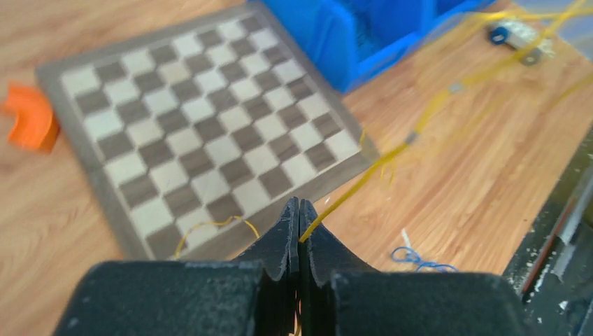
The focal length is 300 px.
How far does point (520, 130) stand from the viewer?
18.17 inches

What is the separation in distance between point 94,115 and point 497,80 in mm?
579

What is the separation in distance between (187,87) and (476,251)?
400mm

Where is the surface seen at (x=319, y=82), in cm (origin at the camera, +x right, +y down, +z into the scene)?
(2.2, -11.3, 38.9)

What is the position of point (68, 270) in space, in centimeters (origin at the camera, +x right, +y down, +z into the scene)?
(-22.0, 9.4, 28.2)

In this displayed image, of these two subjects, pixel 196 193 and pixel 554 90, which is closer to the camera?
pixel 196 193

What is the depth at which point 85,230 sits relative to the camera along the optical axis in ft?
0.976

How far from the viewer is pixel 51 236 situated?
29.0 centimetres

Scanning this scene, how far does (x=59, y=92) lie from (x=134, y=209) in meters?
0.159

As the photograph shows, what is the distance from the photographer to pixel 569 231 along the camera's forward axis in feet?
1.333

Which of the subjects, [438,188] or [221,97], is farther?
[438,188]

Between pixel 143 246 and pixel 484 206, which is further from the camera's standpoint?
pixel 484 206

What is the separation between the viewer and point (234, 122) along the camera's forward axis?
0.345 meters

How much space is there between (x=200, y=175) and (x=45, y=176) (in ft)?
0.524

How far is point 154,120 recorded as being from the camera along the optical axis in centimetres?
32.8

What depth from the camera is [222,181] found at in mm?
318

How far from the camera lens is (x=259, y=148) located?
1.113 feet

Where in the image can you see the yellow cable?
(419, 126)
